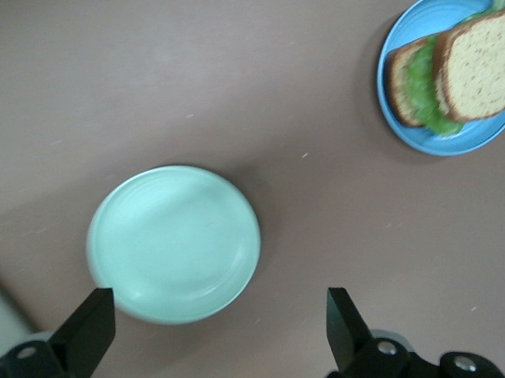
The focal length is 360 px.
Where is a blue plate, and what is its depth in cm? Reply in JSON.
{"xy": [443, 8], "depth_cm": 43.4}
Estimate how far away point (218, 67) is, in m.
0.42
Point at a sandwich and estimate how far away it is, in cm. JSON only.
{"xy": [456, 76], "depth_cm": 37.5}
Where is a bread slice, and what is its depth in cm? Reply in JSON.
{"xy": [485, 71], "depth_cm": 38.8}
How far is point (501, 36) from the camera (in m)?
0.39
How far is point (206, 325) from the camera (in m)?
0.48
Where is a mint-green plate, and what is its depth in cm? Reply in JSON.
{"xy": [174, 239], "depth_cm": 44.6}
